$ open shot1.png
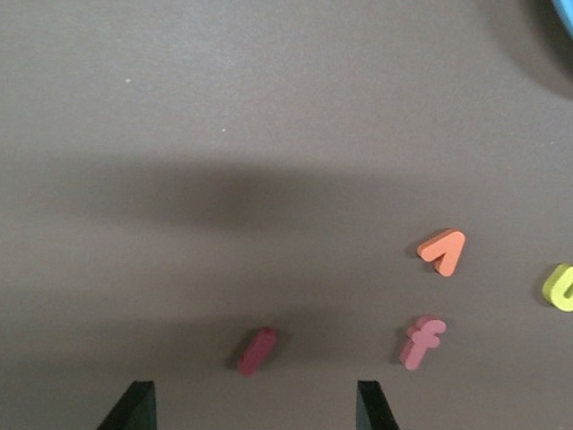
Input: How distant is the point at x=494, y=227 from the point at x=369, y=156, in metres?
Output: 0.084 meters
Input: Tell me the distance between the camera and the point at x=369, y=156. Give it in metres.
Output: 0.239 meters
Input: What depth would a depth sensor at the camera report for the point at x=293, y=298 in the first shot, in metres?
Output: 0.250 meters
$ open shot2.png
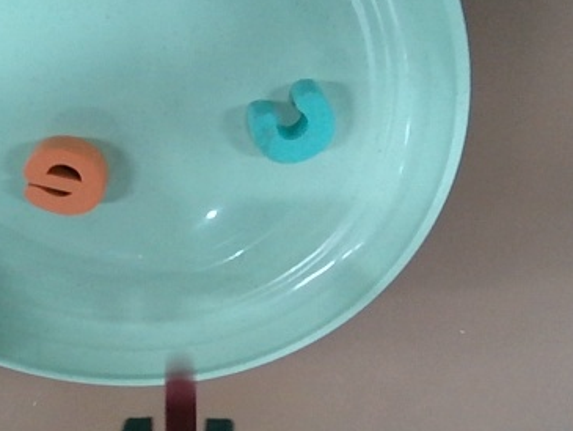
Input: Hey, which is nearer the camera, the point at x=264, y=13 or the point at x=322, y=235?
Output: the point at x=264, y=13
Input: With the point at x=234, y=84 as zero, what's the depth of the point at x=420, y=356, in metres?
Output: 0.090 meters
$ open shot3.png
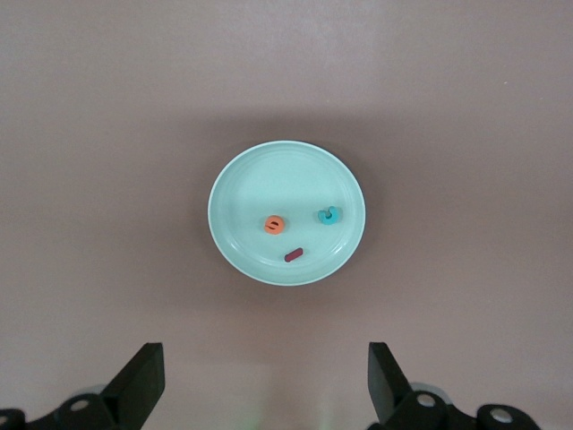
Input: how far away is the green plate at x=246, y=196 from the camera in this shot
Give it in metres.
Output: 0.448 meters
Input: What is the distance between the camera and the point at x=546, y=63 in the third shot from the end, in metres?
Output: 0.242 meters
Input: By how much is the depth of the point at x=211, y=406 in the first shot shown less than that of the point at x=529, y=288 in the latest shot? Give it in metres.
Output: 0.241 meters
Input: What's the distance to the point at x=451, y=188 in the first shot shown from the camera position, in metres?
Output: 0.249 meters
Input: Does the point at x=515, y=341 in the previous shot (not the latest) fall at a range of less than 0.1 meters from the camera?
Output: no
